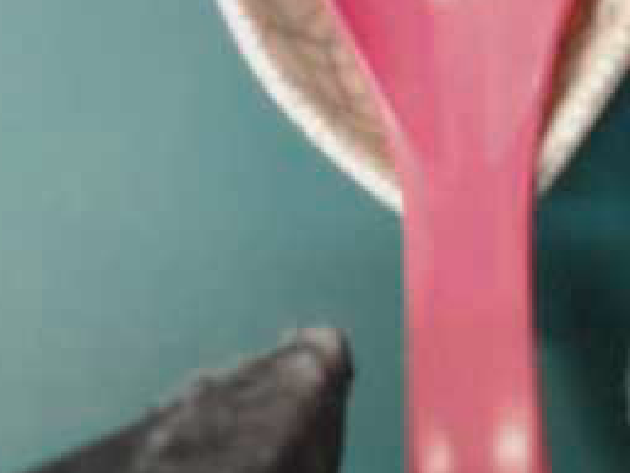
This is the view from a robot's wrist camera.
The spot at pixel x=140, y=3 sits 23 cm from the camera.
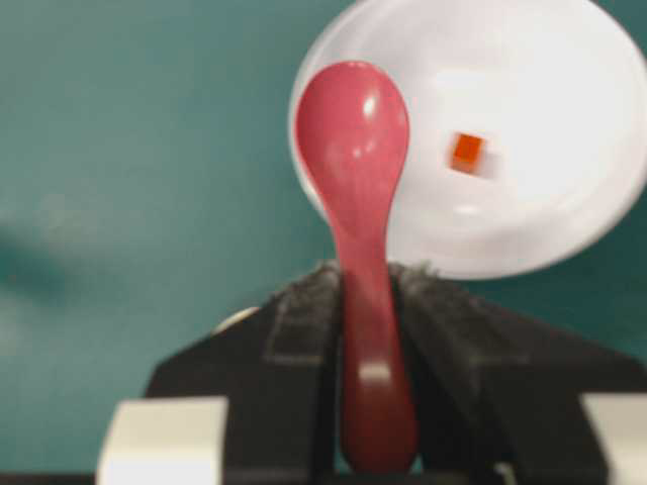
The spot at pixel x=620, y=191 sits 27 cm from the camera.
